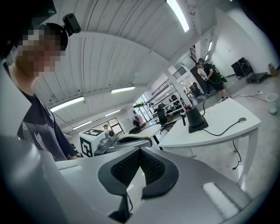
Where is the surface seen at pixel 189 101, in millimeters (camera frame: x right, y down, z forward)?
(2360, -553, 2688)

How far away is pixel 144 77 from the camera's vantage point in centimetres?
321.0

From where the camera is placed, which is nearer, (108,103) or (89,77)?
(89,77)

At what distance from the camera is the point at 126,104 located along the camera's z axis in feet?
15.452

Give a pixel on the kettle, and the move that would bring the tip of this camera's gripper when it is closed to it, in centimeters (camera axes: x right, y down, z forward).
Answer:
(194, 116), offset (44.9, -2.7, 33.5)

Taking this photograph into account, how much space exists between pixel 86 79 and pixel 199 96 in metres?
6.320

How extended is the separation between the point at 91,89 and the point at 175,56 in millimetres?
3818

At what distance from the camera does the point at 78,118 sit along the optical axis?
2877mm

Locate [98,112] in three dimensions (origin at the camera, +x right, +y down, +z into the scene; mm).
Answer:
(-2510, -68, 3679)

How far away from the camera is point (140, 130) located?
6.857 feet

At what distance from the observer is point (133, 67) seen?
2.155 m

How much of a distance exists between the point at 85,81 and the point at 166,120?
349.6cm

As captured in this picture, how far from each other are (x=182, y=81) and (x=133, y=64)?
22.256 ft

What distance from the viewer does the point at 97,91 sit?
2185 millimetres

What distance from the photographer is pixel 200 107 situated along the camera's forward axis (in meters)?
2.495

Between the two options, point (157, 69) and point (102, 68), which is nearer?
point (102, 68)

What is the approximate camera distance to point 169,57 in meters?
2.429

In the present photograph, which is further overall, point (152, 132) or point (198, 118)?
point (152, 132)
